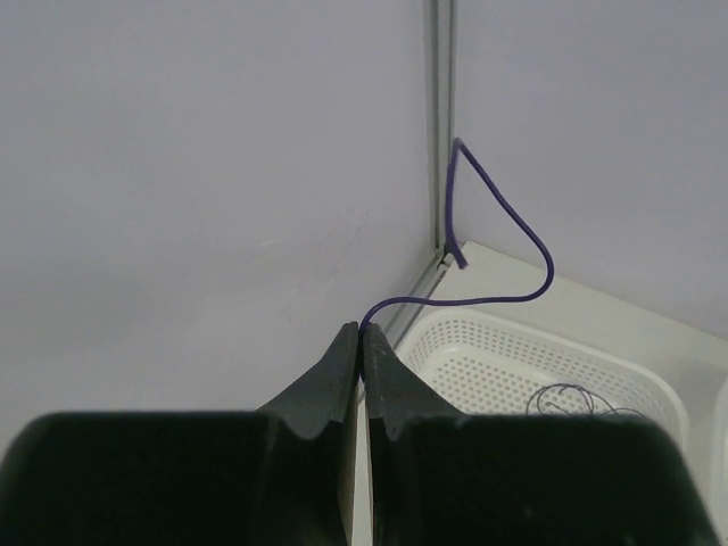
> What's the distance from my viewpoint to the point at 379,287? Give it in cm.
72.9 cm.
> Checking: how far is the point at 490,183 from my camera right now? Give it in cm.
68.3 cm.
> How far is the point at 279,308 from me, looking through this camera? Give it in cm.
51.7 cm.
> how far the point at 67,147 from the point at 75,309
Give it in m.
0.112 m.
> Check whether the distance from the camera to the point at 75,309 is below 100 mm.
No.
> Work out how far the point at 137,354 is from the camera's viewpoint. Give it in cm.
37.0 cm.
